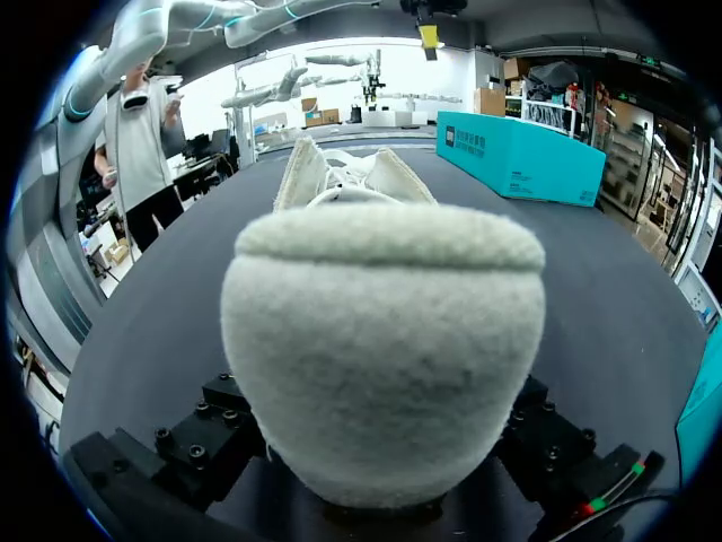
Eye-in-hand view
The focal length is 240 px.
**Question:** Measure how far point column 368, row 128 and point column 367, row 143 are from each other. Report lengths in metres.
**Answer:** 0.727 m

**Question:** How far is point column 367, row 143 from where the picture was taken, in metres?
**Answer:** 1.010 m

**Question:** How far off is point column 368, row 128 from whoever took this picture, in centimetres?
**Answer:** 154.3 cm

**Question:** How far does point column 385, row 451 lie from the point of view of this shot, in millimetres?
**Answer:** 47 mm

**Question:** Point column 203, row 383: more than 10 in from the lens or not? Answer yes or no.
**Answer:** no

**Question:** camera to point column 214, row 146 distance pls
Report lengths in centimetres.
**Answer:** 182.1 cm

